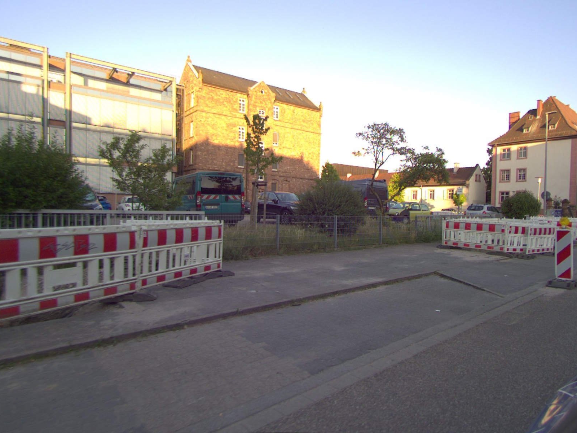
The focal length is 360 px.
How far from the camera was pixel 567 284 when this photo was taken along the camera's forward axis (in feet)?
24.9

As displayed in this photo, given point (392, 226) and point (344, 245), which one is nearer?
point (344, 245)

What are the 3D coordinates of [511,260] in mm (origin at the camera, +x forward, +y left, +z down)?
(10614, -6533, 1245)

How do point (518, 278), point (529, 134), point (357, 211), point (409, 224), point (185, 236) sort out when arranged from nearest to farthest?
point (185, 236)
point (518, 278)
point (357, 211)
point (409, 224)
point (529, 134)

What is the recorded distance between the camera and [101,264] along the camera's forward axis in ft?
24.1

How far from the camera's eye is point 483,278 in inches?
311

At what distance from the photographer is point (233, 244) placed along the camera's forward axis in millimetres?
9748

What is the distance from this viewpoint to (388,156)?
53.1 ft

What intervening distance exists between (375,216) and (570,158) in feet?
159

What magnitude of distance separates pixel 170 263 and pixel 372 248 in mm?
7918

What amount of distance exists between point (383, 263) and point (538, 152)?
185ft

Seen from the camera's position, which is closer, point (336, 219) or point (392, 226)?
point (336, 219)

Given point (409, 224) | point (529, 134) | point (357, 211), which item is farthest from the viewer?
point (529, 134)

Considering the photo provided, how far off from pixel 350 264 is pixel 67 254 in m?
6.35

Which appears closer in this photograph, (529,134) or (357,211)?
(357,211)

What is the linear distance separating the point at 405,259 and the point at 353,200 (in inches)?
173

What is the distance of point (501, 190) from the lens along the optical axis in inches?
2248

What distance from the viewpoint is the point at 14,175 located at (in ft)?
24.4

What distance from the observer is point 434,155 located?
49.7 feet

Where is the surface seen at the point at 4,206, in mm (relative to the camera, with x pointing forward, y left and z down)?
(7295, 5871, -193)

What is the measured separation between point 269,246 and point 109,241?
585 centimetres

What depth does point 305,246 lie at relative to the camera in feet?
36.9

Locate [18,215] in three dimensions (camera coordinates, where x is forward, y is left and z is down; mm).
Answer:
(7788, 5945, -11)
